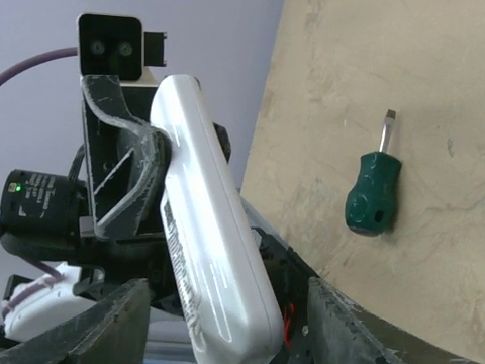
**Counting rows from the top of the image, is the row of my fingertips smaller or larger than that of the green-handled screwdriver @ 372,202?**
larger

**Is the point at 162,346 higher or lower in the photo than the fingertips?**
lower

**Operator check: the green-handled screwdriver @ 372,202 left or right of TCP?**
right

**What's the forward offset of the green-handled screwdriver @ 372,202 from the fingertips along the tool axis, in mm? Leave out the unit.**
135

